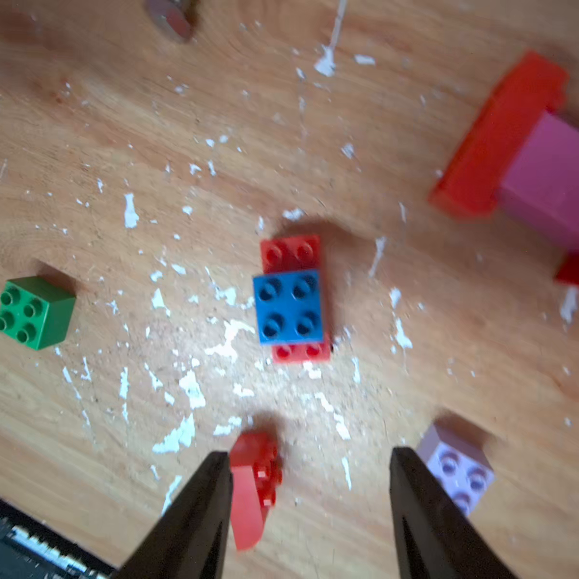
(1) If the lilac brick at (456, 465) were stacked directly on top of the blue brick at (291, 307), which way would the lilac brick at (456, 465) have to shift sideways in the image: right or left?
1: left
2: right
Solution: 1
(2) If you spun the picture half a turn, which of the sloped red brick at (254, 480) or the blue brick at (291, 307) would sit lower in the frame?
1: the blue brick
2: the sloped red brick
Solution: 1
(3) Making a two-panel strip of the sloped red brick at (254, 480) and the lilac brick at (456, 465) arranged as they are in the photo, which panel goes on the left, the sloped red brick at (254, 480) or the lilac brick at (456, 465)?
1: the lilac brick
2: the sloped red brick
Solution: 2
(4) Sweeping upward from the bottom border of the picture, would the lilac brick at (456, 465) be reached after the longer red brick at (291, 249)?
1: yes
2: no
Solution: 2
